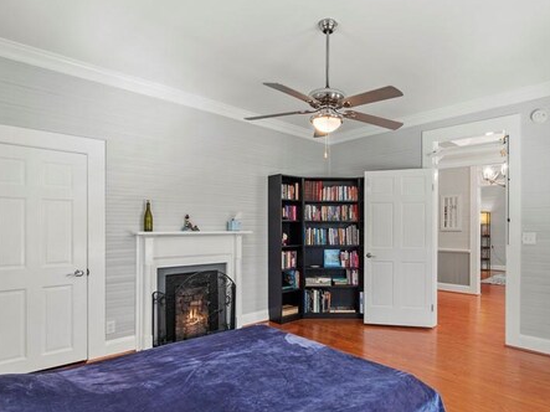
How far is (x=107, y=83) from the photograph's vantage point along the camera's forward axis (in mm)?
3856

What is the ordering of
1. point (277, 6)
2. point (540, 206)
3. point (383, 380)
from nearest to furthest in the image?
1. point (383, 380)
2. point (277, 6)
3. point (540, 206)

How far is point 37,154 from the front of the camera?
3.47 m

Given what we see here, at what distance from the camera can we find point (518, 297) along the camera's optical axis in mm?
3469

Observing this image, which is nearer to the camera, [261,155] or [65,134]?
[65,134]

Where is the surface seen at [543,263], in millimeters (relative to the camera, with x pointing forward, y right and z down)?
(3341, 2842, 608)

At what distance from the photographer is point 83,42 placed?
3289 mm

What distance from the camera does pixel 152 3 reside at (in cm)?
267

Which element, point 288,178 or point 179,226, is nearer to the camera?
point 179,226

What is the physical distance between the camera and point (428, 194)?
14.3ft

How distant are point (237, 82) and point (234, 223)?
5.49ft

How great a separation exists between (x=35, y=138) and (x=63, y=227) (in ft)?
2.64

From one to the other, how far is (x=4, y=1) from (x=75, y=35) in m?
0.44

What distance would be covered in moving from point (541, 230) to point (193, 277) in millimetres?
3875

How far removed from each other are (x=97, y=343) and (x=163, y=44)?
2.82 meters

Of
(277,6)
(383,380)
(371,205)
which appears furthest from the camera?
(371,205)

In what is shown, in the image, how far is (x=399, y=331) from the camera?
421 cm

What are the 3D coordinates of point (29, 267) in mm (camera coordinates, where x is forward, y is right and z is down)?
(3358, -2098, 556)

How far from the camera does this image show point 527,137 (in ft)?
11.8

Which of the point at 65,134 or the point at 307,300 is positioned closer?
the point at 65,134

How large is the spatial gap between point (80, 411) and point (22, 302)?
7.23 ft

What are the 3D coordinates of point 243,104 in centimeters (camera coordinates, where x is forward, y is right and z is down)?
(457, -34, -123)

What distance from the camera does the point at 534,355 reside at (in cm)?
321
